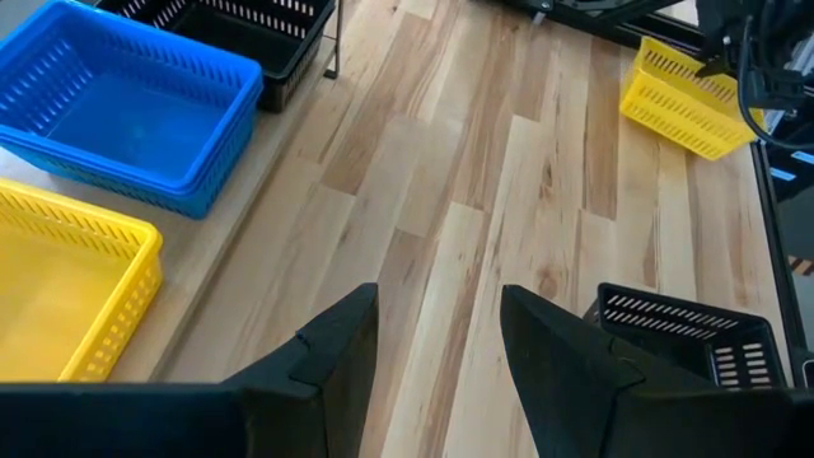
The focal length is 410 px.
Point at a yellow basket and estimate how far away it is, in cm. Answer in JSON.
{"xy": [682, 103], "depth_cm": 46.8}
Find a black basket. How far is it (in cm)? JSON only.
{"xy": [263, 29], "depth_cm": 41.5}
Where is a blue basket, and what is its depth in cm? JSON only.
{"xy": [129, 101], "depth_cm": 32.9}
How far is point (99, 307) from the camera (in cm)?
27.2
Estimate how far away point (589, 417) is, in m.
0.066
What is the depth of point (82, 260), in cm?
28.1
